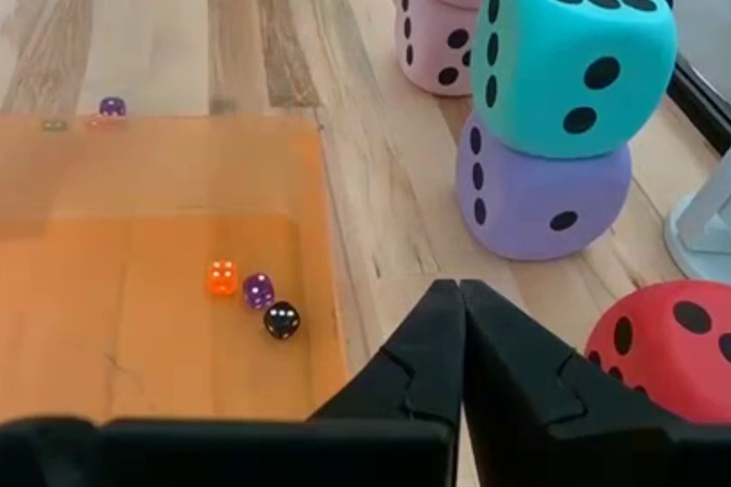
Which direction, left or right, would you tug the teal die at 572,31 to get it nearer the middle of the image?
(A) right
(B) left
B
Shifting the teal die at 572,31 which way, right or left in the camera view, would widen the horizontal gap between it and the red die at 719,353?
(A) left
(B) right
A
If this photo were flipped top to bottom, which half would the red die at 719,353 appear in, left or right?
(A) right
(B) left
A
